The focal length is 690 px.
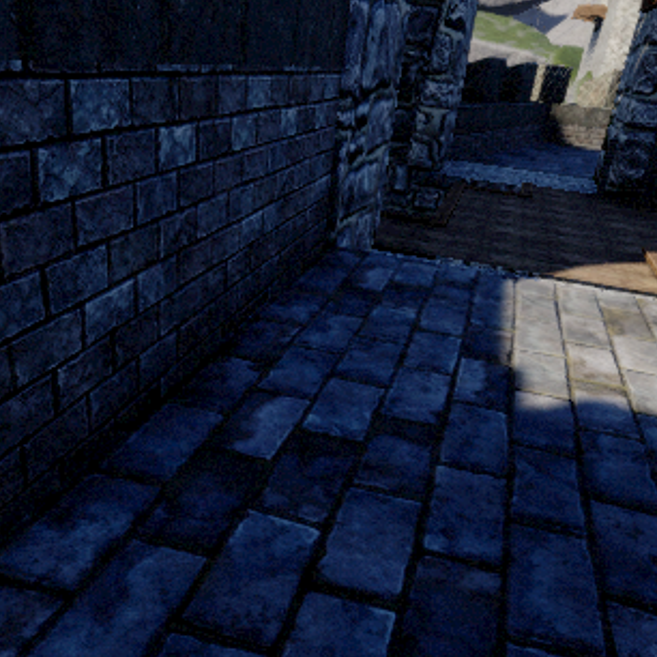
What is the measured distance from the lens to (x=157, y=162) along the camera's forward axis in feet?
7.83

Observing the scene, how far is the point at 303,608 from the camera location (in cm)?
169

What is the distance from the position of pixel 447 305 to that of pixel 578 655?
269 centimetres

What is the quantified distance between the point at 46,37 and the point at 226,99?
3.90ft

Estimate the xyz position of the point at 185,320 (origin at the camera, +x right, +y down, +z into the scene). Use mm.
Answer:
(-583, -16, 2823)

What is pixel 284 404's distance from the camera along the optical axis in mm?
2746

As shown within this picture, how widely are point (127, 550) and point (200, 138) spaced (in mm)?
1576

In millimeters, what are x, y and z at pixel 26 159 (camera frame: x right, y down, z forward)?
(-731, -395, 1728)

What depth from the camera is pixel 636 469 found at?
253 centimetres

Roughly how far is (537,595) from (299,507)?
75 cm

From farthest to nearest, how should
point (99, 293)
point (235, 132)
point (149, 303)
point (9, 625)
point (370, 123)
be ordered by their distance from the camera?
point (370, 123), point (235, 132), point (149, 303), point (99, 293), point (9, 625)

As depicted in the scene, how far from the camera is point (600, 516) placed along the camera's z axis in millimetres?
2241

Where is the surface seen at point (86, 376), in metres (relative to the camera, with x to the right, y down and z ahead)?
(-0.76, 0.16, 2.14)

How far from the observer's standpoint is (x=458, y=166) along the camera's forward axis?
540 inches

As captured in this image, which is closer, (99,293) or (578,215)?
(99,293)

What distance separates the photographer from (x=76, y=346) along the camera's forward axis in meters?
2.05

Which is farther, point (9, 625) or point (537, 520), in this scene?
point (537, 520)

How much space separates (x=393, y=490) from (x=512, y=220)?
7.62 meters

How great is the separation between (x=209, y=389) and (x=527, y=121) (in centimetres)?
1808

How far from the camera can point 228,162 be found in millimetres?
3005

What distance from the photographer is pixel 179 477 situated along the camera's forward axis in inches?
86.5

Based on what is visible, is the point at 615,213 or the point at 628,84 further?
the point at 628,84

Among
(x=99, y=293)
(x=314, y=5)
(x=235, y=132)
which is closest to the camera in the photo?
(x=99, y=293)
